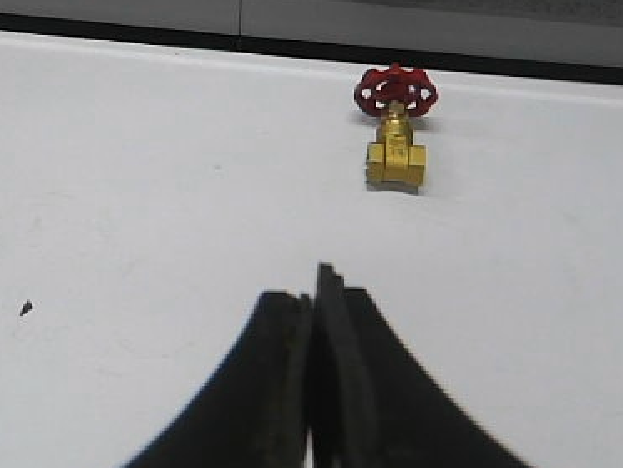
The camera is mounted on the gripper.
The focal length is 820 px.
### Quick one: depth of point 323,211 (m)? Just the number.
0.475

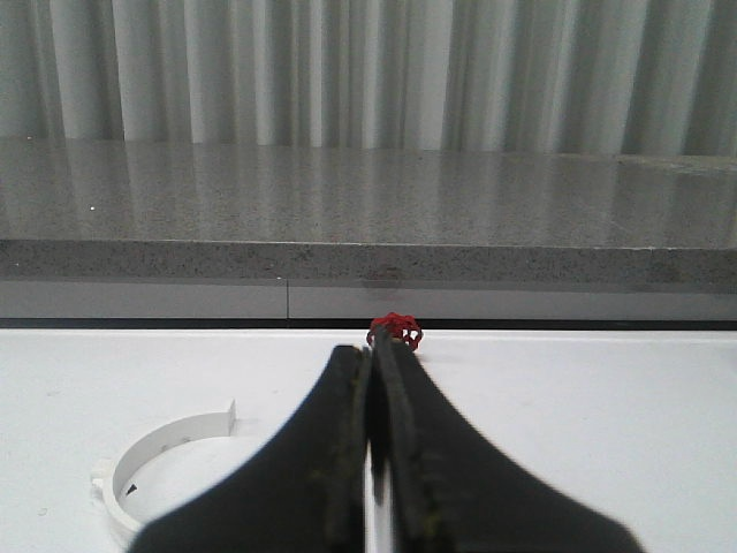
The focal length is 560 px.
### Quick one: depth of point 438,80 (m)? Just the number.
1.048

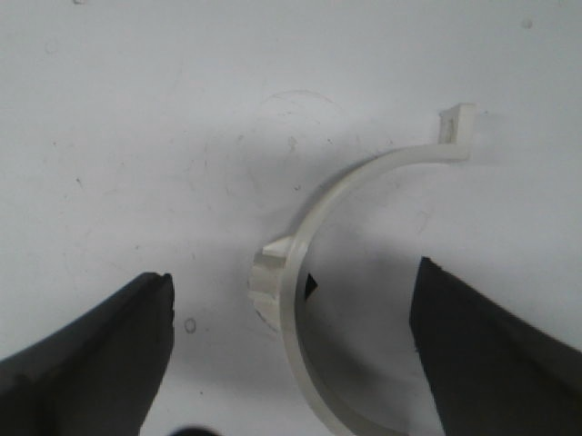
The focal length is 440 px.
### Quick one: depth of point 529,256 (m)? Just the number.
0.182

